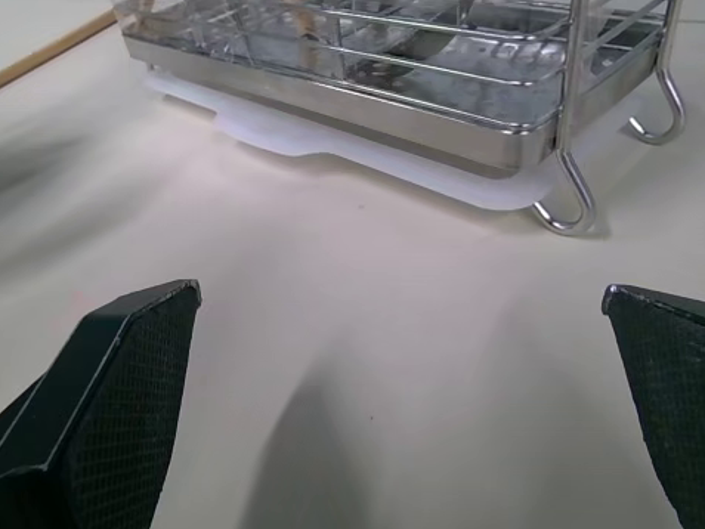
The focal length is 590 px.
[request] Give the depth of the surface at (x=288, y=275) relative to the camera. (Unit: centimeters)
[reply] 15.8 centimeters
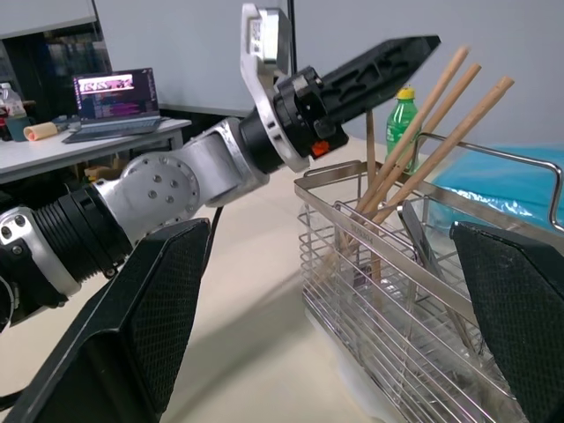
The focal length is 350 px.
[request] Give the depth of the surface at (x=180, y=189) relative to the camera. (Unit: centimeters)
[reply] 23.7 centimeters
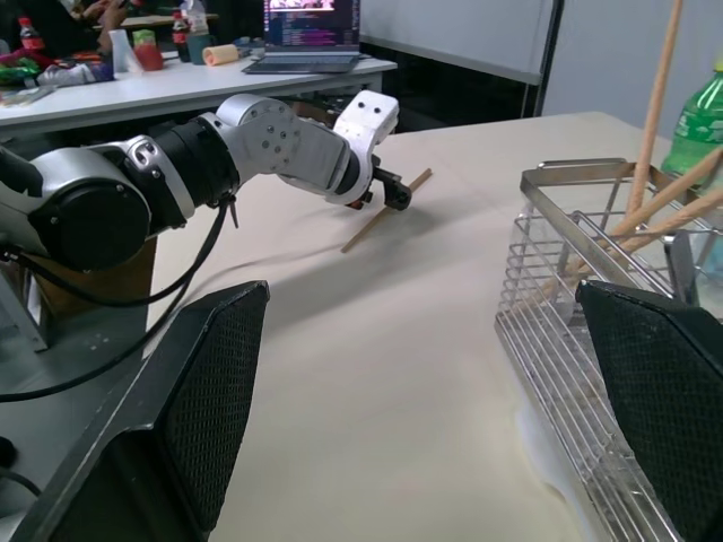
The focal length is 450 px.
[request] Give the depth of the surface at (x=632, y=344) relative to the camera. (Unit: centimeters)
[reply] 8.1 centimeters
